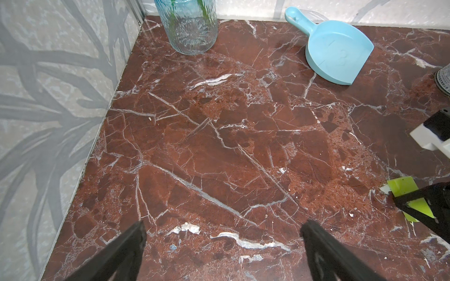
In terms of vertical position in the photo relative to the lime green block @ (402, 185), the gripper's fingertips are further down.
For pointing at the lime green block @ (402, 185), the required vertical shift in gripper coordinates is down.
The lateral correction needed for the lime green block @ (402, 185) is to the right.
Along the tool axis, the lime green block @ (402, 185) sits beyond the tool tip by 0.133 meters.
